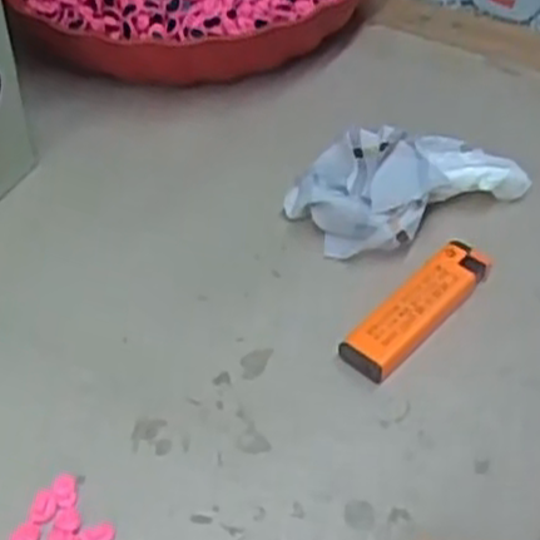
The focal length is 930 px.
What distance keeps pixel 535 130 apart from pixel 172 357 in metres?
0.238

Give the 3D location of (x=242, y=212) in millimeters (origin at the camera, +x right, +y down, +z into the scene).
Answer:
(-14, -28, 455)

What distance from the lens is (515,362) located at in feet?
1.302

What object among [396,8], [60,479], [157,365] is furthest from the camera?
[396,8]

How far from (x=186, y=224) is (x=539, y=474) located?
0.196 m

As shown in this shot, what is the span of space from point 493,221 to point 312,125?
122 millimetres

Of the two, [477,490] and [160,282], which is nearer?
[477,490]

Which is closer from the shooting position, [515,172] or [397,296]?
[397,296]

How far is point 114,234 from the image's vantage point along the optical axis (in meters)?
0.452

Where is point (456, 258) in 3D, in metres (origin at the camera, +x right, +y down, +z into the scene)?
(0.082, -0.005, 0.418)

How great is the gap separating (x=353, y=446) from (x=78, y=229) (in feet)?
0.588

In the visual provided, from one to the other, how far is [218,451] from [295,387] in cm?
4.4

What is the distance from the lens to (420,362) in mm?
392

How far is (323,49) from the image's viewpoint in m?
0.543

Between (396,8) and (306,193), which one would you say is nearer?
(306,193)

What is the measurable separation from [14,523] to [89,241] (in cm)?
15.4

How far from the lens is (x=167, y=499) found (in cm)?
34.8

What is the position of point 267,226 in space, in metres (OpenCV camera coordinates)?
(-0.001, -0.021, 0.451)

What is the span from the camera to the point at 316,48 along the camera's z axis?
53.2cm

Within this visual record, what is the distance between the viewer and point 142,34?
541 millimetres

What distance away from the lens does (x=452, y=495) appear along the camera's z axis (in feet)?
1.162

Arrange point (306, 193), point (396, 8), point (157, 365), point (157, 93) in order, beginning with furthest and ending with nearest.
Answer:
point (396, 8)
point (157, 93)
point (306, 193)
point (157, 365)

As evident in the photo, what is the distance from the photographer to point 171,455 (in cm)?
36.0
